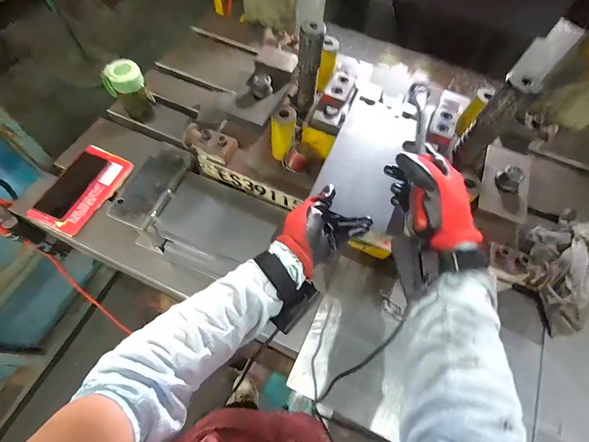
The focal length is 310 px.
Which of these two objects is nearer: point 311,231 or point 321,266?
point 311,231

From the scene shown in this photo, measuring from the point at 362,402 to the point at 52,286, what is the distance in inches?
49.88

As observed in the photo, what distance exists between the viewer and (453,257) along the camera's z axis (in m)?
0.326

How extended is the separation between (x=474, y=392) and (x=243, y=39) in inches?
50.19

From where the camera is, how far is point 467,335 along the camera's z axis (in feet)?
0.970

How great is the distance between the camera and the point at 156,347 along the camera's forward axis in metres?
0.304

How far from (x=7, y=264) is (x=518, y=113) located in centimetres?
135.9

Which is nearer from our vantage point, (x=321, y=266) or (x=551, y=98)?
(x=321, y=266)

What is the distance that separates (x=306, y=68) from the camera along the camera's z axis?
500 mm

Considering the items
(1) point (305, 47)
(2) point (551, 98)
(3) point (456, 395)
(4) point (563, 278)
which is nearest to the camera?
(3) point (456, 395)

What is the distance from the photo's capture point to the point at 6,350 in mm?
1130

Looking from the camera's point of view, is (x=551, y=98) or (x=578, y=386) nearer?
(x=578, y=386)

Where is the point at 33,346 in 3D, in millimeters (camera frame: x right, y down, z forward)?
(-1051, 505, 1233)

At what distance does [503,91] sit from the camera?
0.413 meters

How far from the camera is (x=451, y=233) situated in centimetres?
33.0

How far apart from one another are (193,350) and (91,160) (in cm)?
57.6

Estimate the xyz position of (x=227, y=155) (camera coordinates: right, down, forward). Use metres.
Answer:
(-0.120, -0.117, 0.547)

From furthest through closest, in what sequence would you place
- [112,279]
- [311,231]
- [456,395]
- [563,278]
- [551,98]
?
1. [112,279]
2. [551,98]
3. [563,278]
4. [311,231]
5. [456,395]

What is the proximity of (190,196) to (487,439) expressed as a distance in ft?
1.691

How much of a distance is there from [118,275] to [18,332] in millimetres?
425

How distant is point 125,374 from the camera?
0.283 meters

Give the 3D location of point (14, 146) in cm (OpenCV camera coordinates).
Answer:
(-79.8, -21.1, 87.2)

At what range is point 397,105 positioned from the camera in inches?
20.98
